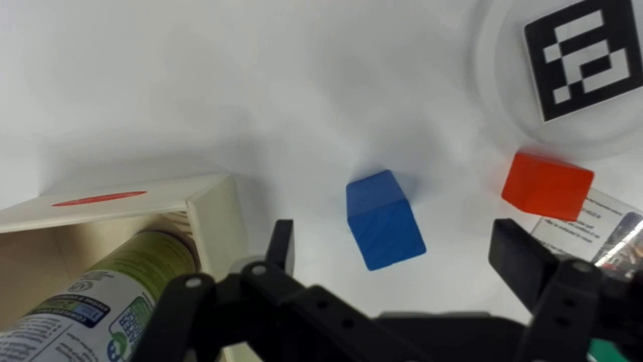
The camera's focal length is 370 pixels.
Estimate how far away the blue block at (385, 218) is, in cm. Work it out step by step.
Real size: about 3.0 cm
Endpoints: (351, 231), (411, 209)
Size in the image = sqrt((411 - 351)^2 + (231 - 209)^2) = 64 px
Distance = focal length * real size / size in the image = 370 * 3.0 / 64 = 17.3 cm
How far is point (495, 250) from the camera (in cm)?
15.5
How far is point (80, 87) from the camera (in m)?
0.227
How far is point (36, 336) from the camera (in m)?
0.144
